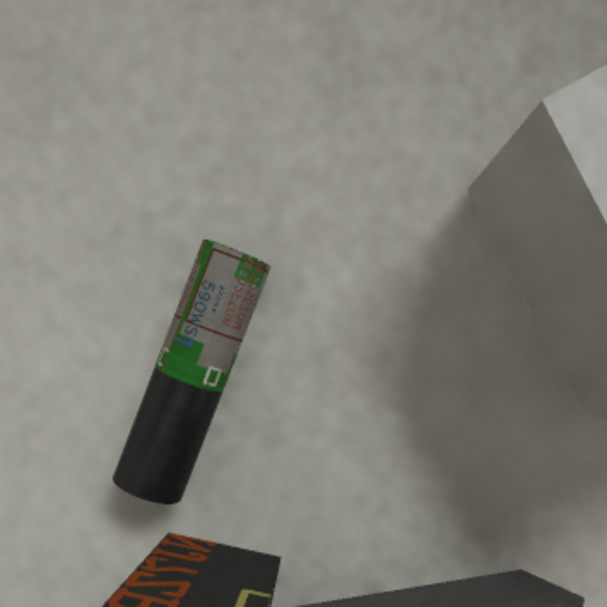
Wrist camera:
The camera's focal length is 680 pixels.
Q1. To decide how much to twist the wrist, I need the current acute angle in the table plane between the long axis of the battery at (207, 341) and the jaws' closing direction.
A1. 68 degrees.

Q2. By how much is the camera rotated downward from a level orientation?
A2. 86 degrees.

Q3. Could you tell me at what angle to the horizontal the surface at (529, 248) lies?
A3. 90 degrees.

